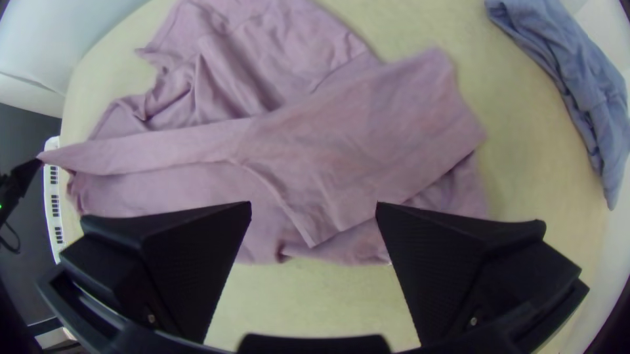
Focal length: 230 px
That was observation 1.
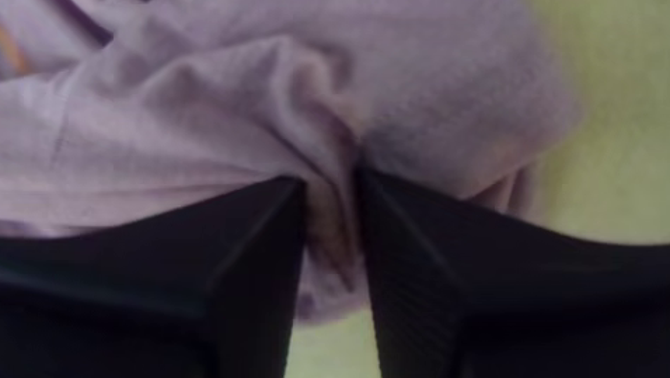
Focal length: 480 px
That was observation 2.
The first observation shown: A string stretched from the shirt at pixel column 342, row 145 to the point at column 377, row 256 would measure 89 millimeters.
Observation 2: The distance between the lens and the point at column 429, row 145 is 116 millimeters.
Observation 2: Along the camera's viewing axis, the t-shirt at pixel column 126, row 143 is 125 millimeters out.
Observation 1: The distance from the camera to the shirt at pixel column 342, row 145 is 162 millimeters.
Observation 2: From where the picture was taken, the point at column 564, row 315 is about 42 millimeters away.
